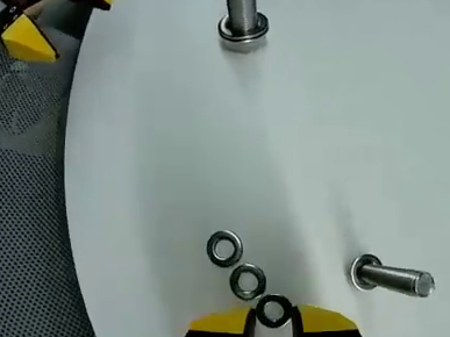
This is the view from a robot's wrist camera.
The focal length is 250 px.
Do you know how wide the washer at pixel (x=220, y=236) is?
about 2.0 centimeters
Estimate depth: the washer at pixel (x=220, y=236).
about 13.1 centimeters
